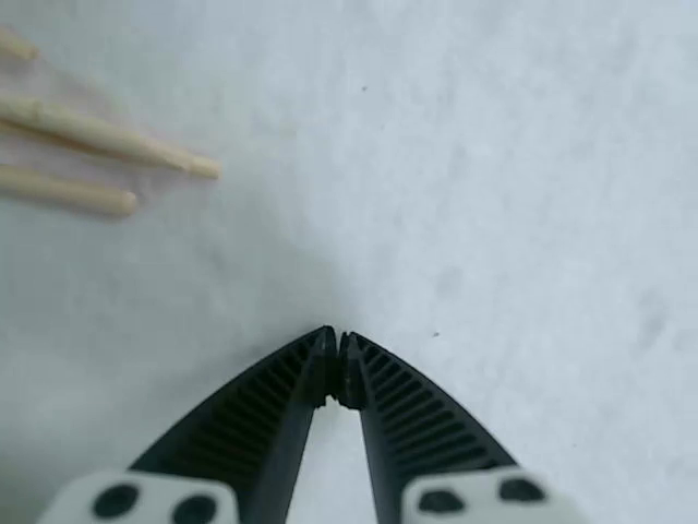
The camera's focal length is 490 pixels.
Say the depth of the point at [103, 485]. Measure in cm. The depth is 7.5 centimeters.
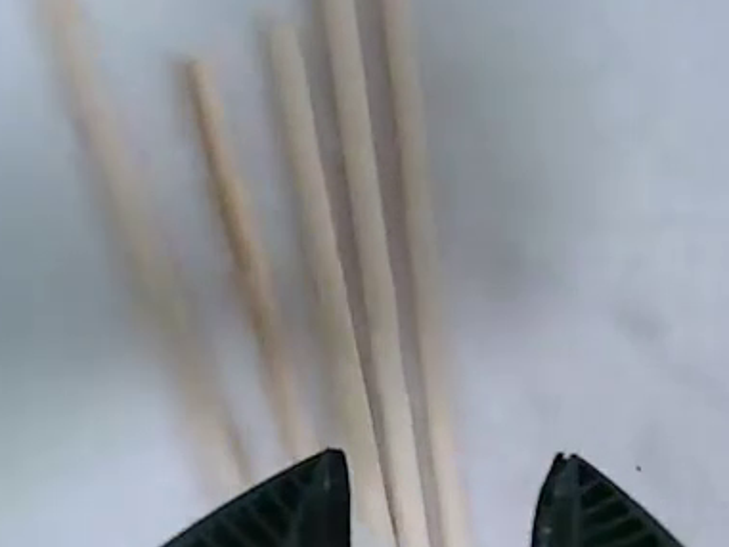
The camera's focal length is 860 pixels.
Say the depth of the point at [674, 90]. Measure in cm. The depth is 17.5 centimeters.
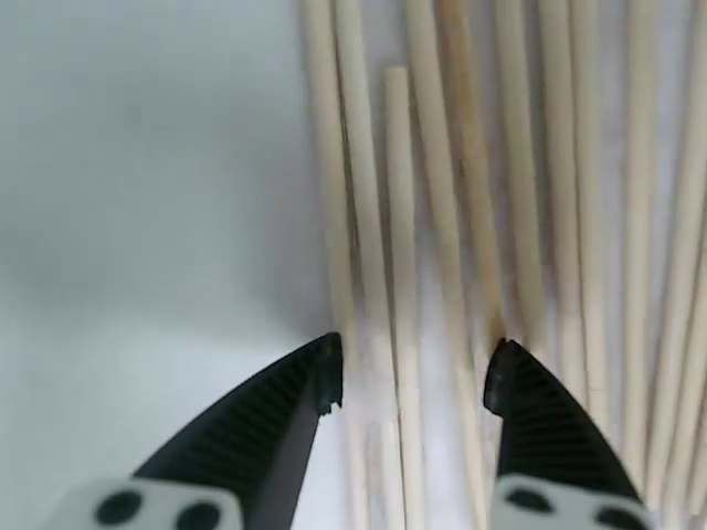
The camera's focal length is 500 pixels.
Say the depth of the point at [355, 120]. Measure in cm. The depth is 11.6 centimeters.
